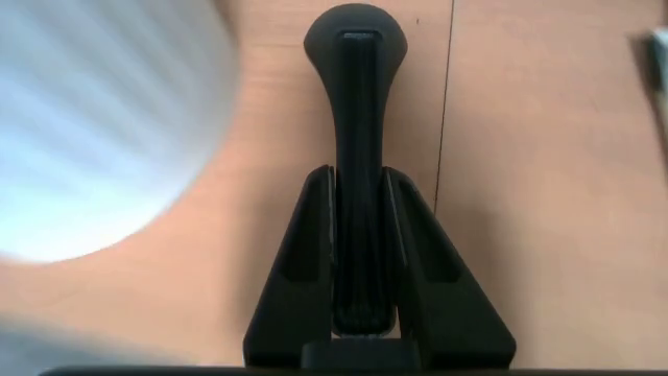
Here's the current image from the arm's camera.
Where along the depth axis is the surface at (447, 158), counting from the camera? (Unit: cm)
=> about 17.7 centimetres
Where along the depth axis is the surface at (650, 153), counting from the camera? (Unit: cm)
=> about 16.4 centimetres
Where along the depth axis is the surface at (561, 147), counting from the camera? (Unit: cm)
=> about 17.2 centimetres
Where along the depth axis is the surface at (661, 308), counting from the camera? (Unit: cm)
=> about 13.7 centimetres
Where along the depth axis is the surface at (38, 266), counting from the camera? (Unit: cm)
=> about 18.1 centimetres
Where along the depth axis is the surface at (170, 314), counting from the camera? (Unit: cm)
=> about 16.1 centimetres
